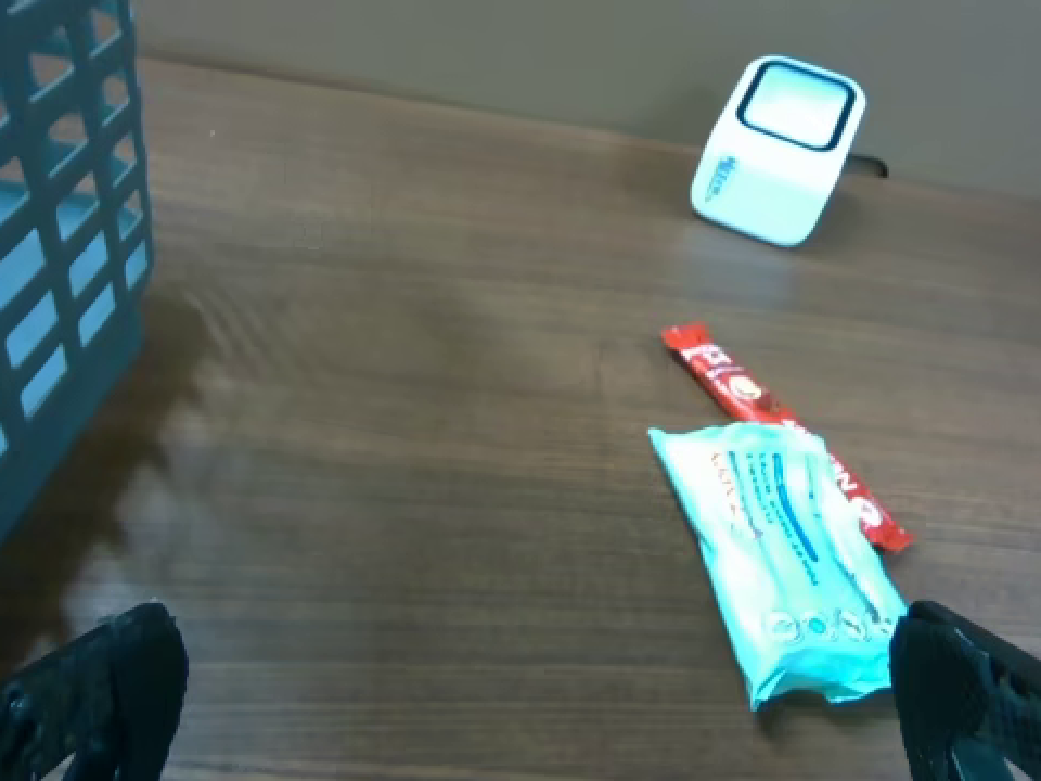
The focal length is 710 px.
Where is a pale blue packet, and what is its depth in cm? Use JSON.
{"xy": [812, 606], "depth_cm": 25.3}
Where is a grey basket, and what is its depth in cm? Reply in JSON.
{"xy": [3, 239], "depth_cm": 19.2}
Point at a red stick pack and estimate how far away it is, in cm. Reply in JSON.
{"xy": [744, 398], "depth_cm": 35.2}
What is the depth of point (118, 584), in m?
0.240
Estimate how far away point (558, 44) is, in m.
0.549
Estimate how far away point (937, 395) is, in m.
0.401
